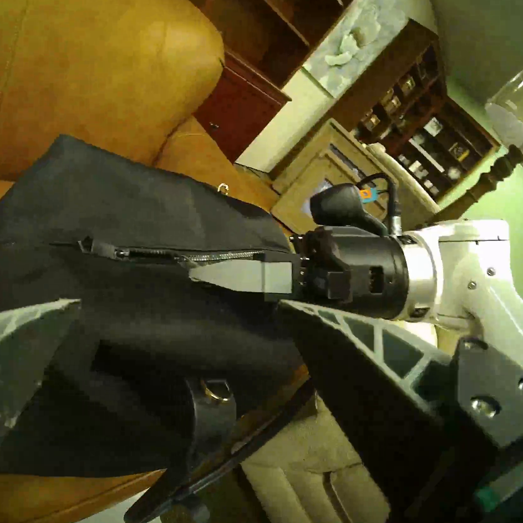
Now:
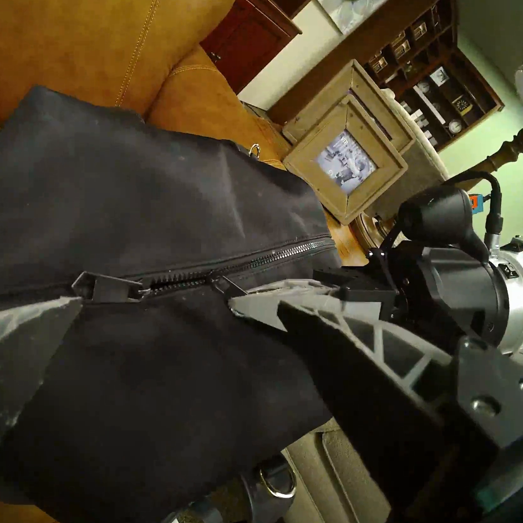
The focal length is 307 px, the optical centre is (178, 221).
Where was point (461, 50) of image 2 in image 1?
[452, 99]
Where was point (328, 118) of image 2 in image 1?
[309, 170]
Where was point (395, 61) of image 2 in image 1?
[387, 117]
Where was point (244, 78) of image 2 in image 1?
[241, 144]
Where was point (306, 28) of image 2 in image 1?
[295, 95]
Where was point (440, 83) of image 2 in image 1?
[435, 133]
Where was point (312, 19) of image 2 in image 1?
[302, 87]
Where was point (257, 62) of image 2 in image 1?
[253, 129]
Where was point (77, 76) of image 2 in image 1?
[90, 142]
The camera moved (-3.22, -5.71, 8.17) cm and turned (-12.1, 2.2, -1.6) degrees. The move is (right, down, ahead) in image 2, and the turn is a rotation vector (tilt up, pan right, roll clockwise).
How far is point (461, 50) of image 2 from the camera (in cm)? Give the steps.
Match in image 1: (452, 99)
Lens distortion: too large to triangulate
Estimated depth ≈ 287.1 cm
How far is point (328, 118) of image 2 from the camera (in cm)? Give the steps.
Match in image 1: (309, 170)
Lens distortion: too large to triangulate
Estimated depth ≈ 77.6 cm
